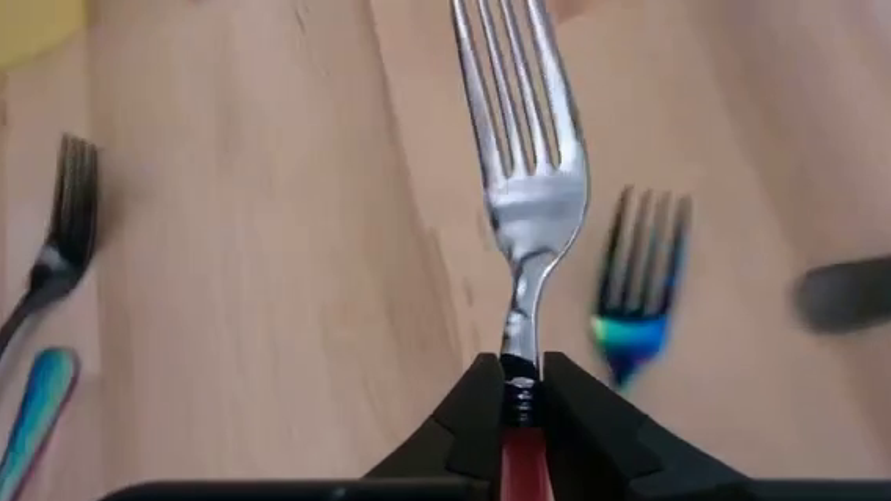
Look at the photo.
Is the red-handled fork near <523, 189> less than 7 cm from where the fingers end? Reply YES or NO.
YES.

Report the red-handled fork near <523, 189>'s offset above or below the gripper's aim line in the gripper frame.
Up: 3.6 cm.

